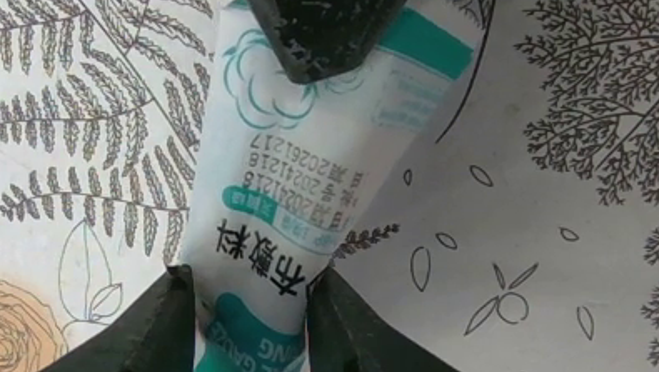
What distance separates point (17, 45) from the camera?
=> About 6.2 inches.
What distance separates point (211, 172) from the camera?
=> About 5.3 inches.
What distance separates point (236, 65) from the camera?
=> About 5.0 inches.
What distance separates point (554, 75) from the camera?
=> About 5.8 inches.
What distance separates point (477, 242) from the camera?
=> About 6.1 inches.
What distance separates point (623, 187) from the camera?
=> About 5.9 inches.
